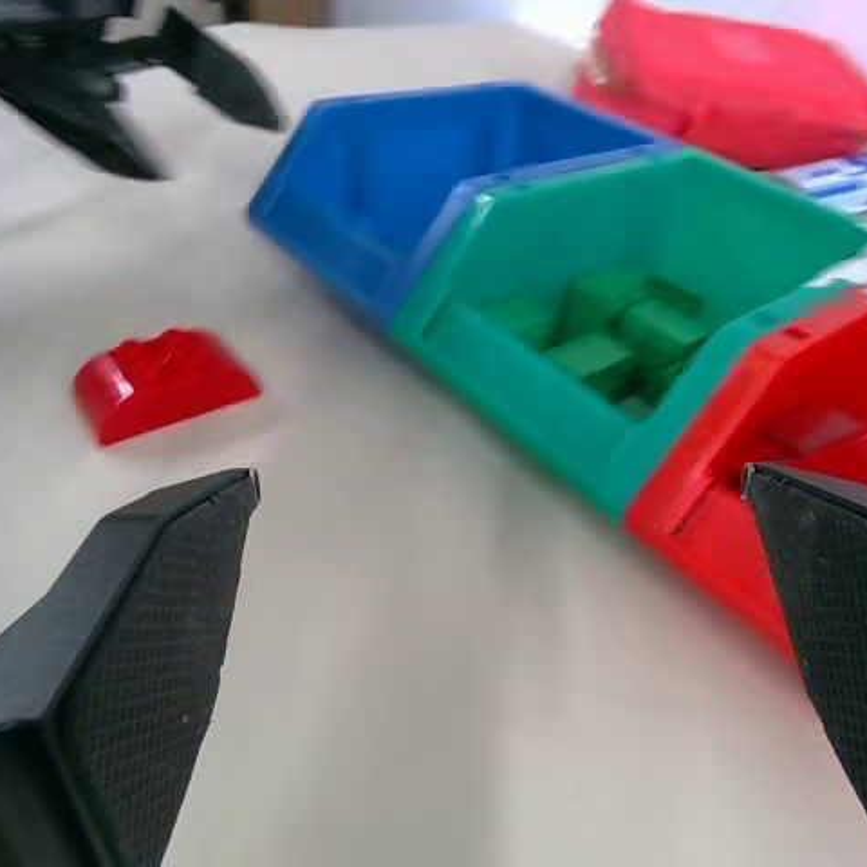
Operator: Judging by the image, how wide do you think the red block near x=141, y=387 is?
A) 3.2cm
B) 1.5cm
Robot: A) 3.2cm
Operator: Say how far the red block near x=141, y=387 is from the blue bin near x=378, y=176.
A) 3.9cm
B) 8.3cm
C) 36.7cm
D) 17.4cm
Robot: D) 17.4cm
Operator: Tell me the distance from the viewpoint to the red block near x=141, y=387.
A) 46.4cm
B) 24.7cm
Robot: B) 24.7cm
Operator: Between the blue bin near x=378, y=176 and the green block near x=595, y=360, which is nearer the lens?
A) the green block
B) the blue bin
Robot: A) the green block
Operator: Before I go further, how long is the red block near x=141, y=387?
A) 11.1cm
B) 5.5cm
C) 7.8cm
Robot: B) 5.5cm
